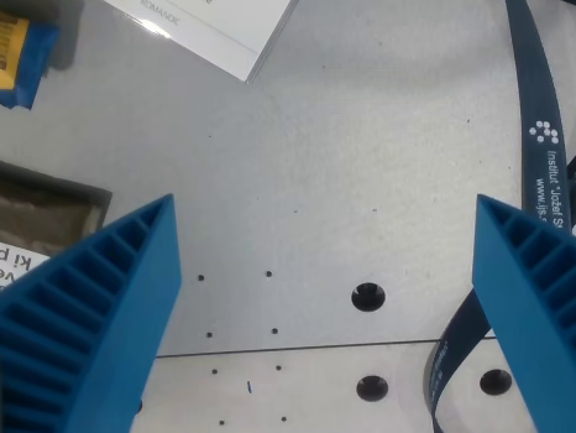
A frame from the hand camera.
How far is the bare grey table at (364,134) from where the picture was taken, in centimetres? Approximately 36.0 cm
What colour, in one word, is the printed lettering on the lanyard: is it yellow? White
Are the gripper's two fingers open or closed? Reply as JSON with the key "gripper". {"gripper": "open"}
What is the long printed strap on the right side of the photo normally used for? Hanging a badge or keys around the neck
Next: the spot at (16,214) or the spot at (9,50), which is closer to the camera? The spot at (9,50)
